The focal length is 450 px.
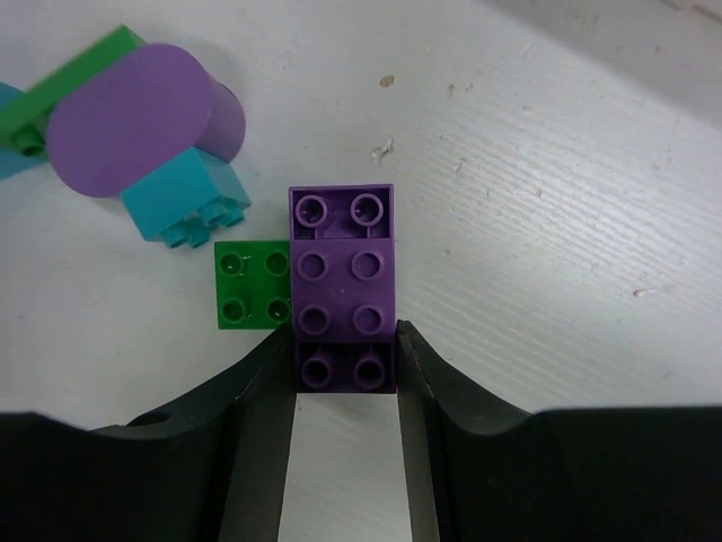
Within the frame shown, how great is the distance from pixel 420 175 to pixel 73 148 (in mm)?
123

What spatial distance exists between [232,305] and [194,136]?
0.058m

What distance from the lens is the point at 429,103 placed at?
0.169m

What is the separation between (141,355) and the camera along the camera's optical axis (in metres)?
0.186

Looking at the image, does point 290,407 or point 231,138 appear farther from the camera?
point 231,138

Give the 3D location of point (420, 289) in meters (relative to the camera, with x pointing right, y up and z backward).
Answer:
(0.022, -0.006, -0.174)

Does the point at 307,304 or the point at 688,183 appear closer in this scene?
the point at 307,304

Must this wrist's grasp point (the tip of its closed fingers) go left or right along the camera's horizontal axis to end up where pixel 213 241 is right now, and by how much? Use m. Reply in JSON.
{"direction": "left", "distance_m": 0.055}

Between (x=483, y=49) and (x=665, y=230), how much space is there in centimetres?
9.6

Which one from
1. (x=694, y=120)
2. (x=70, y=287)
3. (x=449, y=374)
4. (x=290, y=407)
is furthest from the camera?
(x=70, y=287)

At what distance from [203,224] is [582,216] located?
0.138 m

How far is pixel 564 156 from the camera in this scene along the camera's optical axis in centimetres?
16.6

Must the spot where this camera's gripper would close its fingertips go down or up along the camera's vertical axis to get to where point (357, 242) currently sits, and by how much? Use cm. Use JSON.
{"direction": "up", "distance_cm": 2.8}

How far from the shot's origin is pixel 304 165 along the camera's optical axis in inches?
6.90

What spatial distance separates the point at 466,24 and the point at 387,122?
0.047 m

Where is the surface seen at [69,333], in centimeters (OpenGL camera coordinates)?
(-12.6, -2.5, -18.9)

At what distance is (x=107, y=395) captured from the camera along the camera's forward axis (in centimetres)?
18.8

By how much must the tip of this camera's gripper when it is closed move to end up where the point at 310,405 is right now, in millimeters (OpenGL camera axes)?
(-16, -34, -31)

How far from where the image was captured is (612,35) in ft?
0.530

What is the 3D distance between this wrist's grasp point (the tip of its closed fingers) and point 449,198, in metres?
0.065

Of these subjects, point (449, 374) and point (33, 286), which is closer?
point (449, 374)

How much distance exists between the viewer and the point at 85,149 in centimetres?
15.1

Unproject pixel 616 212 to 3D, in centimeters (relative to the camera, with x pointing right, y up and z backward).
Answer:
(9.5, 2.3, -16.5)

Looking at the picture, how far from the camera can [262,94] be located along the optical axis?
0.175 m

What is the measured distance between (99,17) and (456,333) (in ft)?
0.630

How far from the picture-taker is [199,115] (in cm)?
14.6

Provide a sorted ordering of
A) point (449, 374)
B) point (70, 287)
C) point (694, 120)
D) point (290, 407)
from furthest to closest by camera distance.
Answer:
point (70, 287), point (694, 120), point (290, 407), point (449, 374)
